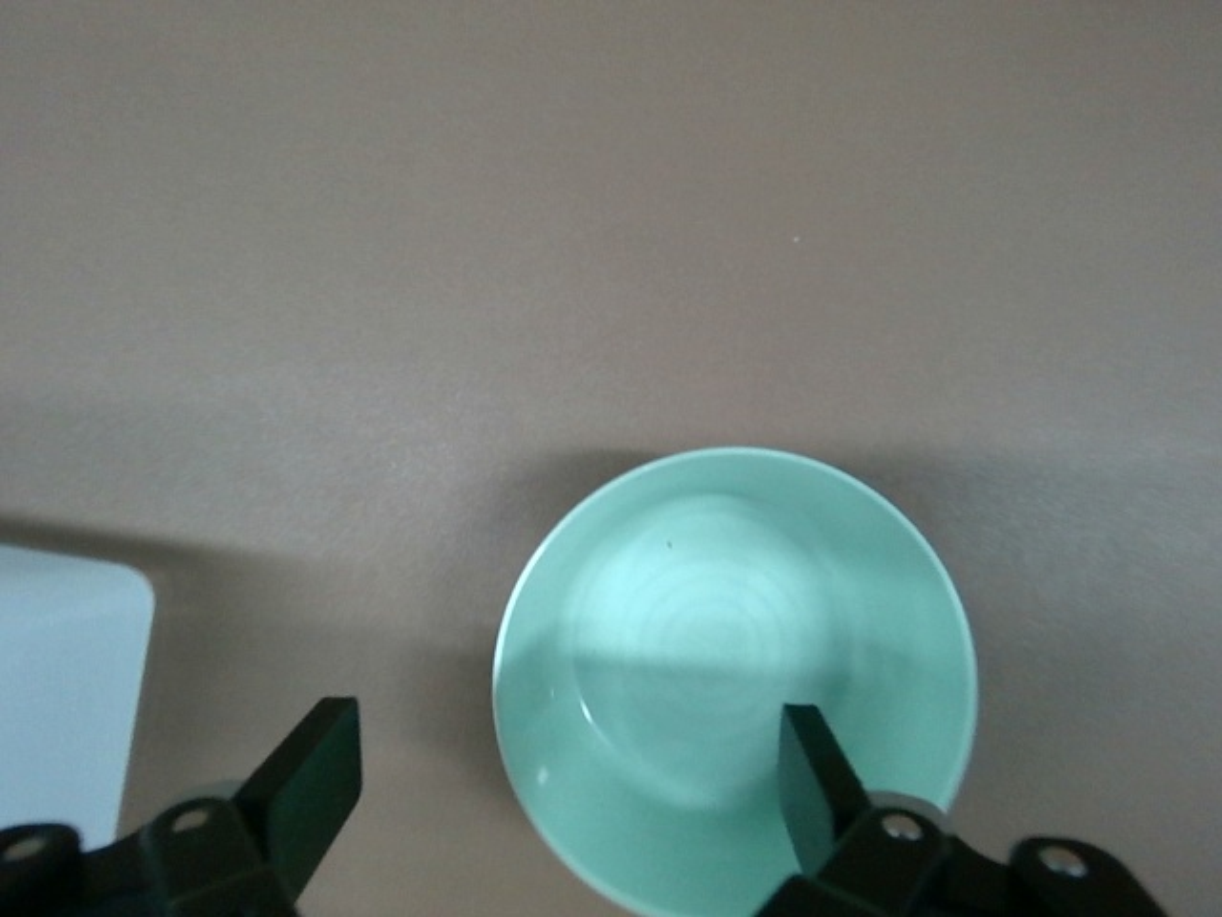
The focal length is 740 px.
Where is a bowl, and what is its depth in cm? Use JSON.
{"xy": [728, 583], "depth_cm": 22.8}
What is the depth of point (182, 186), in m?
0.234
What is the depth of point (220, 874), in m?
0.089
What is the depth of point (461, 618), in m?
0.230
